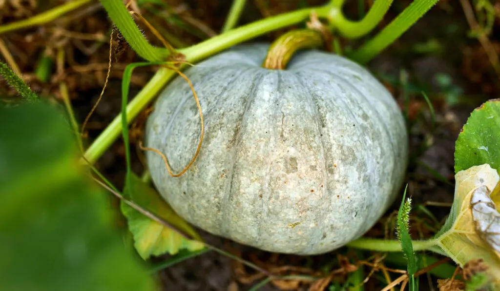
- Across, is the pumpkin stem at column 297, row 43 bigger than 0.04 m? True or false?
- False.
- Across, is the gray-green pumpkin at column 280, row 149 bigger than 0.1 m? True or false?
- True.
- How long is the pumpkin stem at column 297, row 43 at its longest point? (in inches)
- Around 3.0 in.
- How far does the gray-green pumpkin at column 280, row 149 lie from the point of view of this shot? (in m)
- Around 0.475 m.
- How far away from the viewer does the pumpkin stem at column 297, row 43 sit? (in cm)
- Around 58.3 cm.
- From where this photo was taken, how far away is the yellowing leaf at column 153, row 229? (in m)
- Around 0.545 m.
